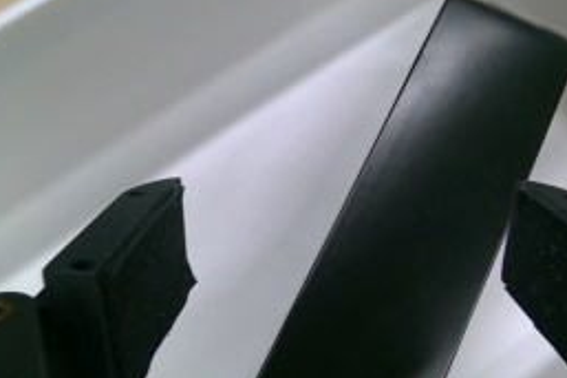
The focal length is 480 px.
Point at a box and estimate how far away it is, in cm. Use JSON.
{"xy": [411, 253], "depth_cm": 14.4}
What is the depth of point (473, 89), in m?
0.154
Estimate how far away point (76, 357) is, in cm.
7.2
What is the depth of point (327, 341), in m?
0.139
